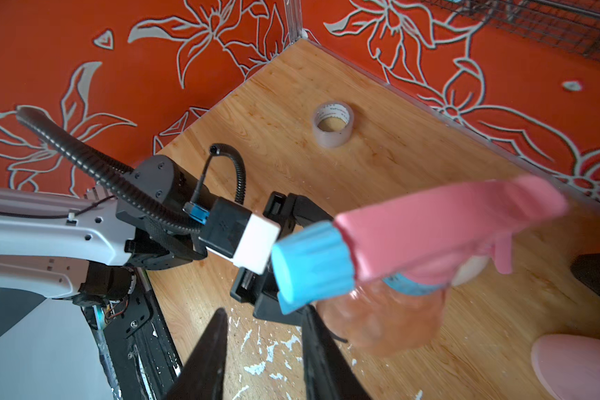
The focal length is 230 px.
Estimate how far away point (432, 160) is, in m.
0.484
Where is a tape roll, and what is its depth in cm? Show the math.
Pixel: (334, 109)
Edges: (329, 101), (337, 146)
Apparent size = sqrt((337 - 329)^2 + (146 - 101)^2) = 46 px
True size ≈ 10.4 cm
Distance = focal length * true size / apparent size = 230 * 10.4 / 46 = 52.0 cm
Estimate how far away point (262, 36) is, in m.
0.723
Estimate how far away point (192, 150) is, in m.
0.656
